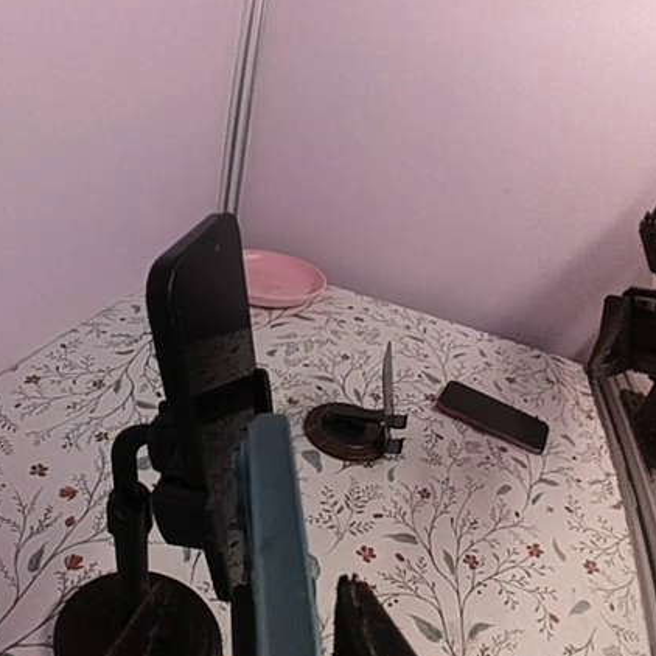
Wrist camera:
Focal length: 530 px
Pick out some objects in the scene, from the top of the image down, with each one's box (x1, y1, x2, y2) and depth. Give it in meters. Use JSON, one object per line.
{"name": "black smartphone", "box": [146, 215, 261, 600], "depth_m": 0.157}
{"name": "pink plate", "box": [243, 250, 326, 308], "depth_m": 0.874}
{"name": "black smartphone", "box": [437, 381, 549, 454], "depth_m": 0.603}
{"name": "round black phone holder", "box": [303, 403, 389, 462], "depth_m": 0.531}

